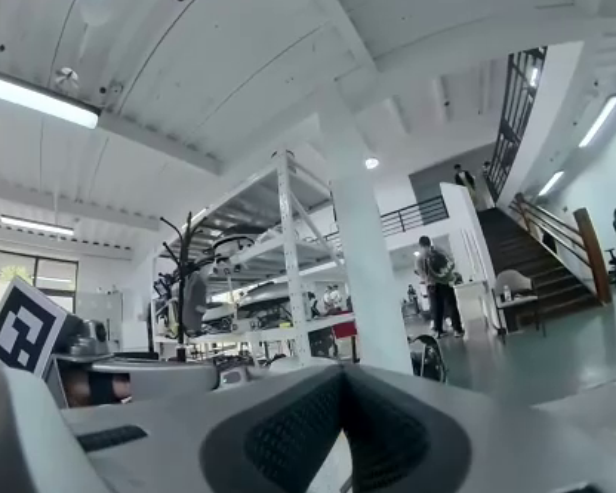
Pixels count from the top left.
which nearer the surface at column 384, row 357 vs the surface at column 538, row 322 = surface at column 384, row 357
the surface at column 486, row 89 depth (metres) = 3.8
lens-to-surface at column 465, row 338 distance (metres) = 2.2
